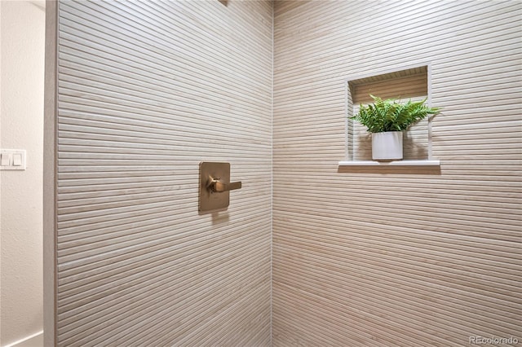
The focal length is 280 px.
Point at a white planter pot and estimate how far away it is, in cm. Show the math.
Location: (387, 146)
Endpoints: (372, 152), (401, 139)
Span in pixels = sqrt((401 - 372)^2 + (152 - 139)^2) = 32 px
True span: about 11.6 cm
Depth = focal length * true span / span in pixels = 280 * 11.6 / 32 = 101.5 cm
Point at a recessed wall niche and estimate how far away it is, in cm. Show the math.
Location: (388, 90)
Endpoints: (362, 160), (411, 68)
Span in pixels = sqrt((411 - 362)^2 + (160 - 68)^2) = 104 px
True span: about 41.1 cm
Depth = focal length * true span / span in pixels = 280 * 41.1 / 104 = 110.7 cm
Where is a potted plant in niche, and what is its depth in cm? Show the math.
Location: (391, 124)
Endpoints: (372, 138), (426, 98)
Span in pixels = sqrt((426 - 372)^2 + (138 - 98)^2) = 67 px
True span: about 24.6 cm
Depth = focal length * true span / span in pixels = 280 * 24.6 / 67 = 102.8 cm
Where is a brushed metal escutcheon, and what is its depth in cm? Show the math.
Location: (214, 186)
Endpoints: (211, 212), (217, 163)
Span in pixels = sqrt((217 - 211)^2 + (212 - 163)^2) = 49 px
True span: about 18.0 cm
Depth = focal length * true span / span in pixels = 280 * 18.0 / 49 = 102.9 cm
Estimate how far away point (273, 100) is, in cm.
136.5
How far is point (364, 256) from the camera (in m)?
1.103
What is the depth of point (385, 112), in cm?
101.5
